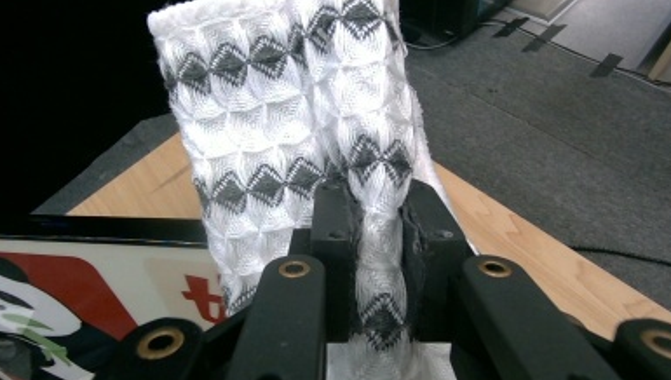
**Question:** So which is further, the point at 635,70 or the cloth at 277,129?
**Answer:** The point at 635,70.

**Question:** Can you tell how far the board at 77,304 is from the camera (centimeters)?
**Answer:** ~17.4 centimeters.

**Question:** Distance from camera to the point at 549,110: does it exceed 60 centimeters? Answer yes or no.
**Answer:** Yes.

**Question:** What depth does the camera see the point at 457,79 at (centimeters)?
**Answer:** ~142.1 centimeters.

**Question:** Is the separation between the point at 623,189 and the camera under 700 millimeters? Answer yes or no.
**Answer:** No.

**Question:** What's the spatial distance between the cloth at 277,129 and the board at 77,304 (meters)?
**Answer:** ~0.144 meters.

